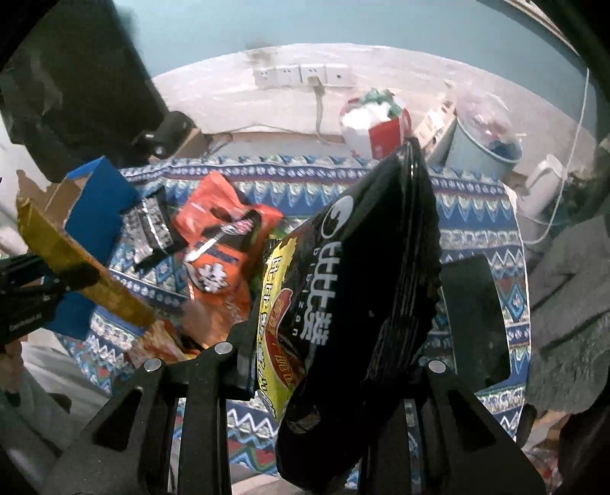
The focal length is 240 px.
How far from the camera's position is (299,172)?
12.32 inches

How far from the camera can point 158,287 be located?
0.924 ft

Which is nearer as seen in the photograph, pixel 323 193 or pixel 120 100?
pixel 323 193

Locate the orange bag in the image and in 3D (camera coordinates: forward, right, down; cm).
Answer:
(221, 251), at (20.2, -6.6, 0.4)

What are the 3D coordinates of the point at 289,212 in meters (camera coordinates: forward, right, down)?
(0.304, -0.007, -0.045)

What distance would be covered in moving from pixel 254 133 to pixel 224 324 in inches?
37.03

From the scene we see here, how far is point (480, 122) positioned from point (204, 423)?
71.7cm

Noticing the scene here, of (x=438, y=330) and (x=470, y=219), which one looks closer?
(x=438, y=330)

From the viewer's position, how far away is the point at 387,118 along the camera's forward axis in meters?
0.557

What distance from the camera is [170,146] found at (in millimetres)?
823

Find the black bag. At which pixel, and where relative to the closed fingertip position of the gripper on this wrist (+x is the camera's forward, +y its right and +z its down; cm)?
[354,289], offset (-7.1, 1.4, -2.5)

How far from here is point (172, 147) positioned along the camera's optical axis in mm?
836

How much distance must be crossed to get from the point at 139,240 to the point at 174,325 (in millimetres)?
127

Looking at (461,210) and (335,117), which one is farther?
(335,117)

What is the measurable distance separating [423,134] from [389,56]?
27.5 centimetres

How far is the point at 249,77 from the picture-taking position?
0.684 m

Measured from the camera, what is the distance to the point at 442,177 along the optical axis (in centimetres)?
26.8

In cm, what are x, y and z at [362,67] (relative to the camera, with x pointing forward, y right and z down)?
(55.4, 20.9, -55.6)

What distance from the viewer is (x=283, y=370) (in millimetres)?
67
